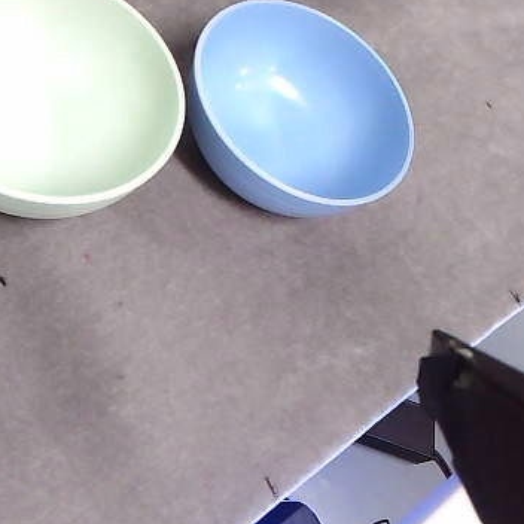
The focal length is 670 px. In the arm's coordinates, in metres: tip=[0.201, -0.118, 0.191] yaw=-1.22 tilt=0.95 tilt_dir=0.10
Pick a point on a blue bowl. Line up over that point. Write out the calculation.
Blue bowl: at (301, 121)
Where the gripper would land: (52, 504)
Offset right in the picture: about 0.129 m
Offset up in the picture: about 0.231 m
Picture right, in the arm's axes = (cos(yaw), sin(yaw)) = (cos(-1.22), sin(-1.22)) = (0.344, -0.939)
Picture up, in the arm's axes = (-sin(yaw), cos(yaw)) = (0.939, 0.344)
Move = offset right * picture right + offset up * picture up = 0.129 * (0.344, -0.939) + 0.231 * (0.939, 0.344) = (0.261, -0.042) m
Goal = tip + move = (0.201, -0.118) + (0.261, -0.042) = (0.462, -0.160) m
Length of the move = sqrt(0.261^2 + (-0.042)^2) = 0.264 m
Lined up to begin with (within 0.02 m)? 0.264 >= 0.02, so no
